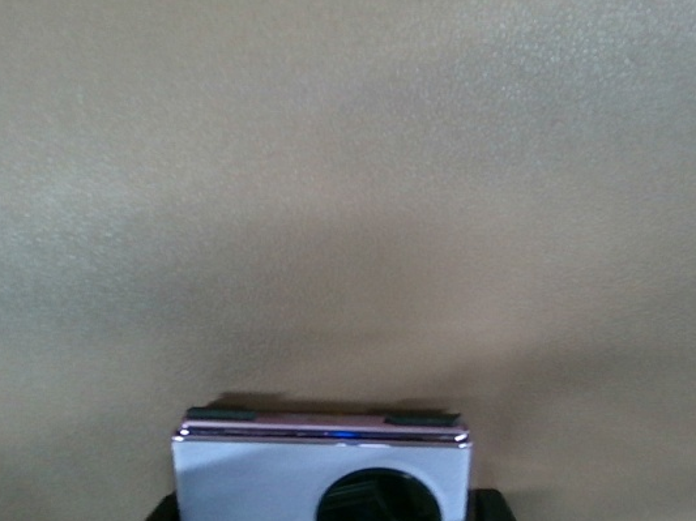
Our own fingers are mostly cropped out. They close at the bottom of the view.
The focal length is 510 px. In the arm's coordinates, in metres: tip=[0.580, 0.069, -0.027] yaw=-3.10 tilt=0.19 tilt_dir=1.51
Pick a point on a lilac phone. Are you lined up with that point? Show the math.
Lilac phone: at (261, 519)
Where the gripper would land: (336, 505)
Error right in the image: about -0.016 m
Error up in the image: about 0.021 m, after correcting for the viewing angle (in raw pixels, the point is below the landing spot)
Image right, in the arm's axes = (cos(yaw), sin(yaw)) = (cos(-3.10), sin(-3.10)) = (-0.999, -0.042)
Image up, in the arm's axes = (-sin(yaw), cos(yaw)) = (0.042, -0.999)
Move = error right * image right + error up * image up = -0.016 * (-0.999, -0.042) + 0.021 * (0.042, -0.999) = (0.017, -0.020) m
New position = tip + move = (0.580, 0.069) + (0.017, -0.020) = (0.597, 0.049) m
Length of the move = sqrt(0.017^2 + (-0.020)^2) = 0.026 m
Lined up (within 0.02 m)? 0.026 >= 0.02, so no
